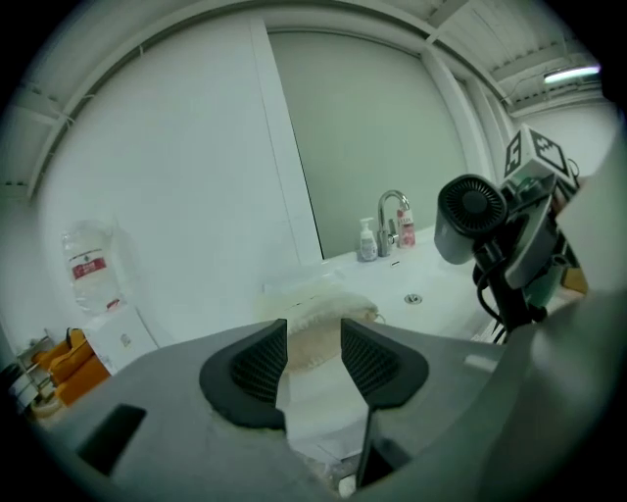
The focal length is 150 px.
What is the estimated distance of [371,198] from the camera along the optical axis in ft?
2.471

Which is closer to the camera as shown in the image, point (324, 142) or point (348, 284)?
point (348, 284)

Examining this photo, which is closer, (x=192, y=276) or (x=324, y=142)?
(x=192, y=276)

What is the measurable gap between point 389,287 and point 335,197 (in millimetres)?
492

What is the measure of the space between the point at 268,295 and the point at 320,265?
0.232 meters

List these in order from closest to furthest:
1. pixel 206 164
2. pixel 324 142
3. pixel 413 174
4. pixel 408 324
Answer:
pixel 408 324, pixel 206 164, pixel 324 142, pixel 413 174

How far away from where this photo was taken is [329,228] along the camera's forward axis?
0.739m

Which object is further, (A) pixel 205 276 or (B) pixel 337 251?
(B) pixel 337 251

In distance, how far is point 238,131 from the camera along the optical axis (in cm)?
46.9

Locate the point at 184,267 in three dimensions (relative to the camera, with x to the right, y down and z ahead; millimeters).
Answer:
(-561, 79, 519)

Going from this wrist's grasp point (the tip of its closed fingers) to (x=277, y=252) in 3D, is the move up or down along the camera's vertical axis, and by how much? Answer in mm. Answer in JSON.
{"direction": "up", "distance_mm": 39}

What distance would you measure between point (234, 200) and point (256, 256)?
23.4 cm

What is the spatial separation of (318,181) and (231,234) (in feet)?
1.560

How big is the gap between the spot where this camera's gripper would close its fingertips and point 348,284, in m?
0.432

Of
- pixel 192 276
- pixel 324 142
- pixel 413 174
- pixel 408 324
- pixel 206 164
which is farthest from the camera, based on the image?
pixel 413 174

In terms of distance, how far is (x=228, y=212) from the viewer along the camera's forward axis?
0.518 meters

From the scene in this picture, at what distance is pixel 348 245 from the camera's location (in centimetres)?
76.5

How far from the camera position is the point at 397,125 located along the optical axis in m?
0.720

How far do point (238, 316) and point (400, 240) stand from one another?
806 mm

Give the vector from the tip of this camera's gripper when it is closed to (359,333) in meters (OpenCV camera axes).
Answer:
(0.017, -0.005, -0.035)

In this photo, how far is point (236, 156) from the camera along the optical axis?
0.486 m

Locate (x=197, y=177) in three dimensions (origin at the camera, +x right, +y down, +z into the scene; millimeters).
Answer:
(-473, -288, 474)

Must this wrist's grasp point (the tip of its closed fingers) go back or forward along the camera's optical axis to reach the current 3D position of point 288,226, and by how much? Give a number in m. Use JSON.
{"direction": "forward", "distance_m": 0.451}

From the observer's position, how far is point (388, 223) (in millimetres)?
615

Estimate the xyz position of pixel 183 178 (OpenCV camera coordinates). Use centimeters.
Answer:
(-54.3, -29.2, 46.2)

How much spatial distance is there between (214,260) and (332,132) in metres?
0.853

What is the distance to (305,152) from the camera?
0.670 metres
